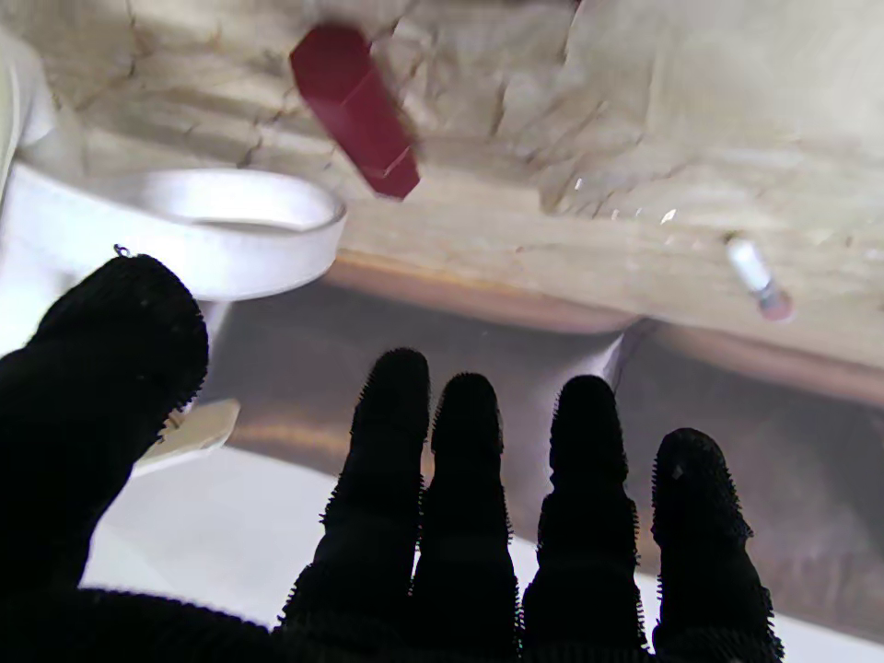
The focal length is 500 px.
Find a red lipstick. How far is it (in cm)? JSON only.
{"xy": [354, 109], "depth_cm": 14.9}
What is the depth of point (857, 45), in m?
0.097
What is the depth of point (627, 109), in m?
0.137
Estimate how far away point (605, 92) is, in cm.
13.3
